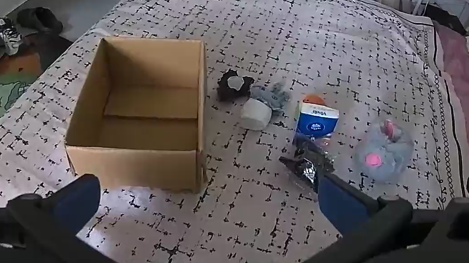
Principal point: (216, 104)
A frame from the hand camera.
Can you work out the 3D position of the grey-blue plush slipper relative to the camera? Please use x right, y down, z forward and give the numbers in centimetres.

(22.3, 7.0, 38.9)

Could you estimate the x, y, z coordinates of the grey-blue sock relative to the camera? I'd like them in centimetres, and the axes are x right, y down, z forward.

(9.2, -0.3, 50.9)

How is the blue tissue pack positioned relative to the camera? Give its x, y, z in centimetres, where the axes are x right, y down, z forward.

(13.5, 3.3, 41.9)

Suppose the camera sits at the origin with axes x right, y down, z forward. Where, in centimetres, is the white roll?

(6.3, 2.5, 47.2)

